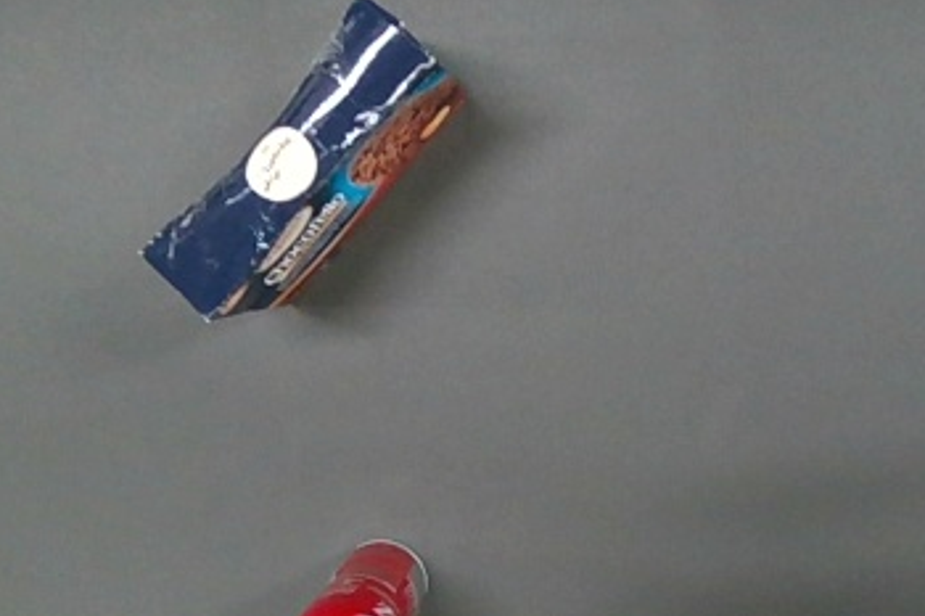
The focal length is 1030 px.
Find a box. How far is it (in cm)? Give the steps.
Location: (373, 99)
Edge pixels: (194, 305), (416, 42)
Size in the image = sqrt((416 - 194)^2 + (305 - 42)^2) = 344 px
True size: about 14.3 cm
Depth = focal length * true size / size in the image = 1030 * 14.3 / 344 = 42.8 cm
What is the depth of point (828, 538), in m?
0.595
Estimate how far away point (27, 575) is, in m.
0.603
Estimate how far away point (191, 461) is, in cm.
59.0
